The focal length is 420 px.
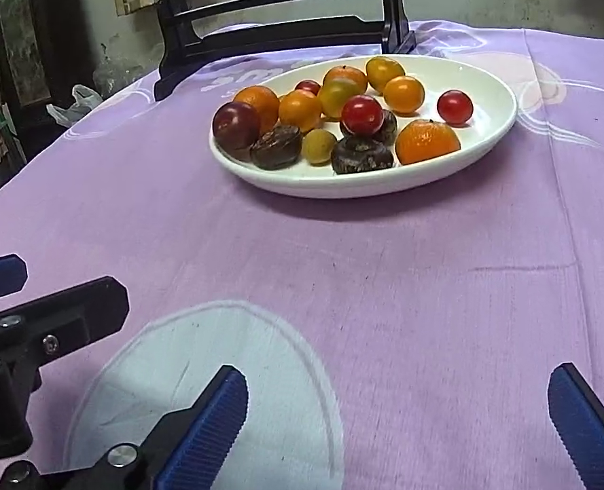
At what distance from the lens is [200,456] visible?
0.284 feet

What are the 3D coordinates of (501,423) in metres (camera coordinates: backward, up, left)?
(-0.148, -0.075, -0.079)

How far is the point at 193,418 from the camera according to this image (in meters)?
0.091

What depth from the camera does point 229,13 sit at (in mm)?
1188

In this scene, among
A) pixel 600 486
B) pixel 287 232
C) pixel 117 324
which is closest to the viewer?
pixel 600 486

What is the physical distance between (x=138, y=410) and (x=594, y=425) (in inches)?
7.99

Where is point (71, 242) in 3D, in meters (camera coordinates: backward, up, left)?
(-0.333, 0.003, 0.207)

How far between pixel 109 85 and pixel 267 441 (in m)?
1.662

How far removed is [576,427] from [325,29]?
0.538 metres

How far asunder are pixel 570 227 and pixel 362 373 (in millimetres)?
157

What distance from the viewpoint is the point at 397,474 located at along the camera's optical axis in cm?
14.5

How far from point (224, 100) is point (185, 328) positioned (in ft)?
1.072

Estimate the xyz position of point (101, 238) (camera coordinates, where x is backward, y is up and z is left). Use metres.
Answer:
(-0.325, 0.006, 0.171)

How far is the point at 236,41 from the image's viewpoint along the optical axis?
0.562 meters

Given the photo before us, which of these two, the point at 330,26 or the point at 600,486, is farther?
the point at 330,26

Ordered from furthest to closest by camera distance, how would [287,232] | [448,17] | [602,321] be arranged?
[448,17] > [287,232] > [602,321]

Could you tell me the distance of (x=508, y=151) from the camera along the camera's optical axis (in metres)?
0.288

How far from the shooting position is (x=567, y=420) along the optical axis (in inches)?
3.36

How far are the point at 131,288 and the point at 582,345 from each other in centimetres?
27.1

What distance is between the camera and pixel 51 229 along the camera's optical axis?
36.2cm

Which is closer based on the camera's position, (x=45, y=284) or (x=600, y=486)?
(x=600, y=486)

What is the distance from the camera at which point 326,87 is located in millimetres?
357

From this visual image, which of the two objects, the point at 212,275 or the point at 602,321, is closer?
the point at 602,321
